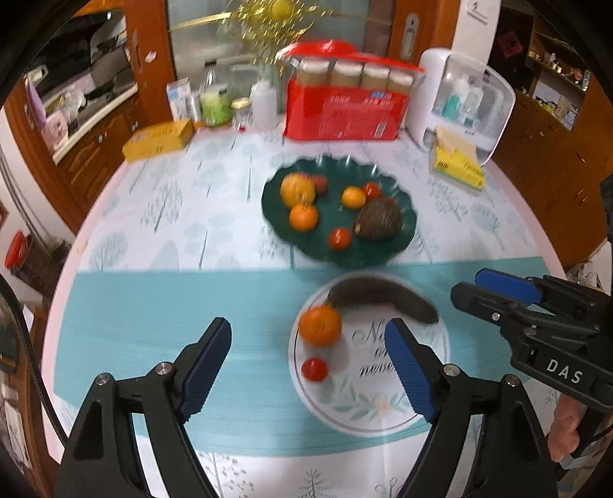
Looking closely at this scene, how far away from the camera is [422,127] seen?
0.465m

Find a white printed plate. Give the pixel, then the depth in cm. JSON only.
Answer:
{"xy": [383, 398], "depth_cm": 21.9}

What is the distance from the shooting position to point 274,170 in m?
0.422

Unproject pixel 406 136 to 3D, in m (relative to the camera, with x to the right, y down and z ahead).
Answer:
(0.283, -0.344, 0.552)

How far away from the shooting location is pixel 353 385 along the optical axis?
229 mm

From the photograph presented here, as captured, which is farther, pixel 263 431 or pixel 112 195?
pixel 112 195

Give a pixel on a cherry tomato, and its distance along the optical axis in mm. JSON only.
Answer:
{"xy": [314, 369], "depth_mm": 219}

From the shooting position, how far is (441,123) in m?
0.416

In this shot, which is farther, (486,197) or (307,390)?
(486,197)

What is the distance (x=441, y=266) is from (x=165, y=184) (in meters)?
0.522

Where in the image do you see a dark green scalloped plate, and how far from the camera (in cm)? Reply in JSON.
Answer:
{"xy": [406, 230], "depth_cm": 32.6}

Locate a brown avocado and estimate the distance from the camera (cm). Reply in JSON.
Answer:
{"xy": [379, 222], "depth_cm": 29.3}

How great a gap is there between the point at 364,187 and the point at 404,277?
0.521 feet

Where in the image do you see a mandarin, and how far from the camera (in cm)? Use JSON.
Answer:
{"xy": [320, 326], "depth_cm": 23.0}

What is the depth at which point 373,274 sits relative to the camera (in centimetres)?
30.7

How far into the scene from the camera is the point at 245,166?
0.428 meters

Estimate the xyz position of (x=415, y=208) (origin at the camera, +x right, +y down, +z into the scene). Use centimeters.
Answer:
(19.9, -9.2, 38.7)

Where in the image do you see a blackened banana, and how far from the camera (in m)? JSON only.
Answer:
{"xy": [383, 297], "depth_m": 0.261}

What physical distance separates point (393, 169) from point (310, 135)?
7.59 inches

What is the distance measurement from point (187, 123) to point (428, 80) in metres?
0.595

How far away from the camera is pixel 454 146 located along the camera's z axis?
40.1 cm

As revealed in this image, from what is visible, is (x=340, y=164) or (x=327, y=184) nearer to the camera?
(x=327, y=184)

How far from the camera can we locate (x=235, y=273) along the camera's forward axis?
0.299m
